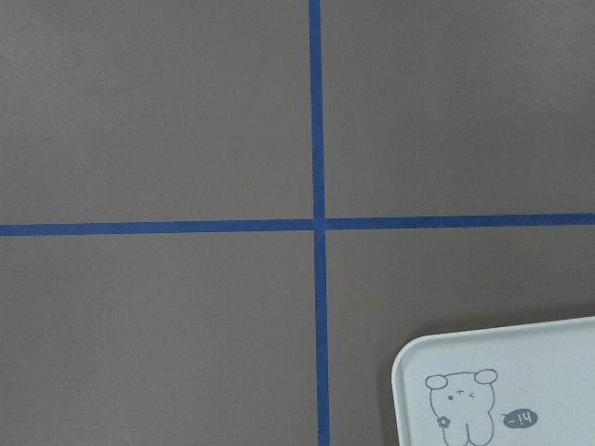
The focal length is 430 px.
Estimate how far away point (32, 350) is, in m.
0.37
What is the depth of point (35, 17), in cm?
38.5
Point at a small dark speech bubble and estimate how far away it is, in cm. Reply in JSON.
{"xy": [519, 420], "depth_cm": 35.7}
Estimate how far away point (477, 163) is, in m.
0.37
